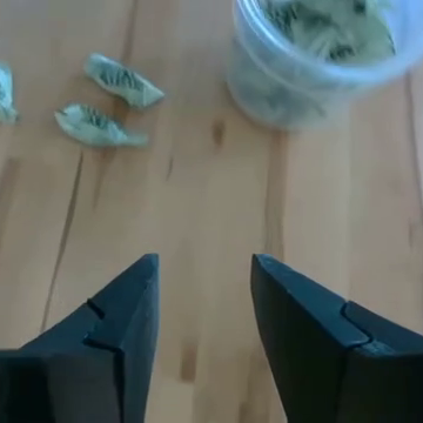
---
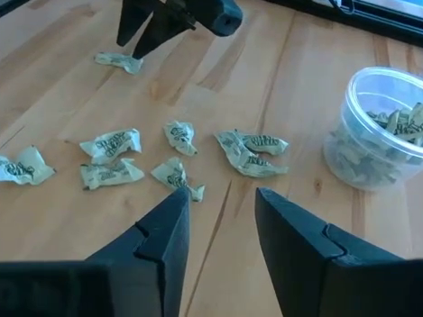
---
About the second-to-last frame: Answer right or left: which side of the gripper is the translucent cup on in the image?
right

